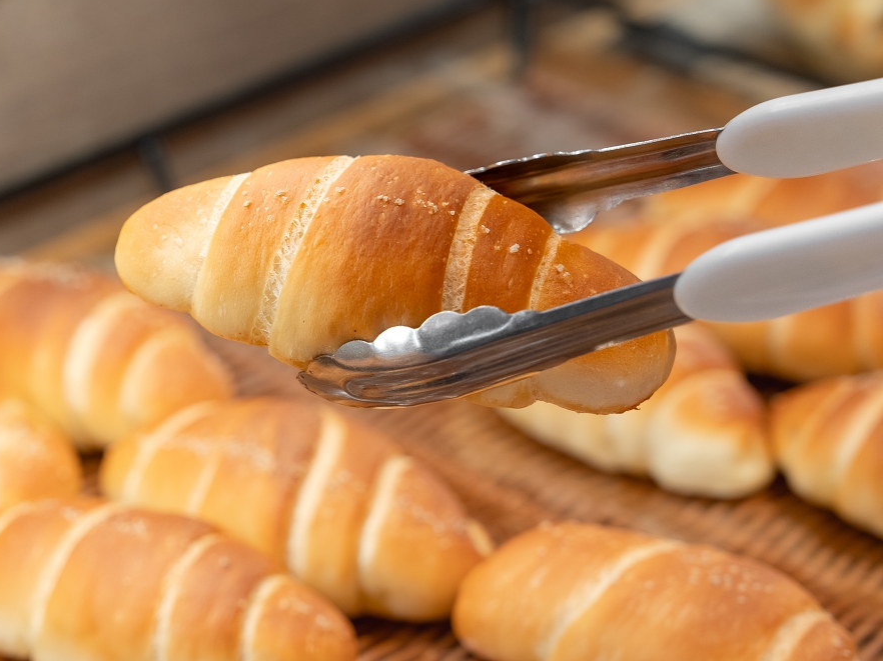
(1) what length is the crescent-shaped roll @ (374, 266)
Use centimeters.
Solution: The object referred to as the crescent-shaped roll @ (374, 266) is roughly 12.0 centimeters long.
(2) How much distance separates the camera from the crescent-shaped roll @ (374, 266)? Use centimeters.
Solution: The crescent-shaped roll @ (374, 266) is at a depth of 31.8 centimeters.
